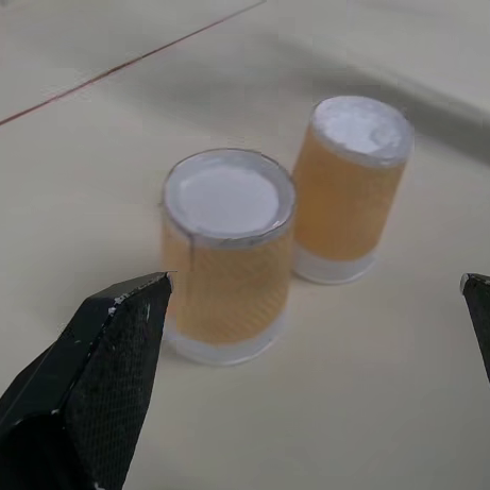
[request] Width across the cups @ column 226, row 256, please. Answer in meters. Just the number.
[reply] 0.054
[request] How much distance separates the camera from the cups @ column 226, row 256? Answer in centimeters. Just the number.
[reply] 16.2
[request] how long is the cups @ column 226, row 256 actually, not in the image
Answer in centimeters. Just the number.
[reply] 10.4
